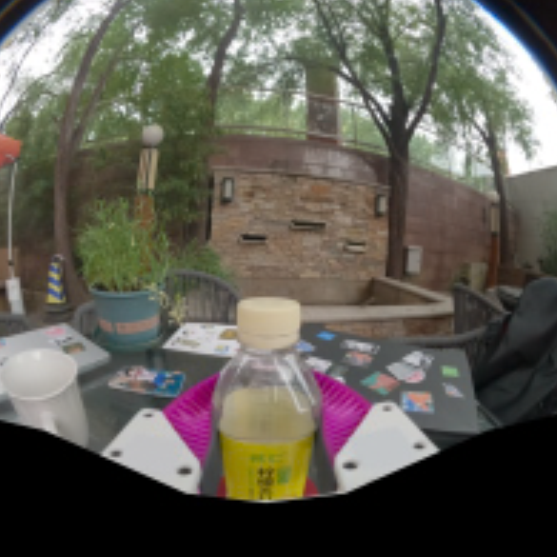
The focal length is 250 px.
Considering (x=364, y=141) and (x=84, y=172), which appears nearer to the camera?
(x=84, y=172)

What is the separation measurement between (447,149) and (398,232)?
92.86 inches

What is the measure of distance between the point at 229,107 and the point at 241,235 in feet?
6.38

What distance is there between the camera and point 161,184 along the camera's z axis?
2402mm

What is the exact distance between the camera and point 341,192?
3380 millimetres

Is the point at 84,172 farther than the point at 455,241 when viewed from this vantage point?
No

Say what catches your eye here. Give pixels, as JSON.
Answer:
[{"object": "tabletop", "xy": [484, 418]}, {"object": "white cup", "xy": [47, 392]}]

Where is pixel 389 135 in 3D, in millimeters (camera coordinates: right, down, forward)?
(1839, -2300, 3261)

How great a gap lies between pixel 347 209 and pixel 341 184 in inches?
15.28

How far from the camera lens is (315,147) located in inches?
128.30

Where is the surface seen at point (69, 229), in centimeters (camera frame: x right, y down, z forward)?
(-266.6, -62.1, 230.6)

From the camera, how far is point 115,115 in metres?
2.21

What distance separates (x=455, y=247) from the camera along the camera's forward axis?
3726mm

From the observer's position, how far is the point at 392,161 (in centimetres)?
336.8

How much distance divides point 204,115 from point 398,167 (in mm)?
2947

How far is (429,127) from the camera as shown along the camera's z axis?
338.0 cm

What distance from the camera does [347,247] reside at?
346.9cm
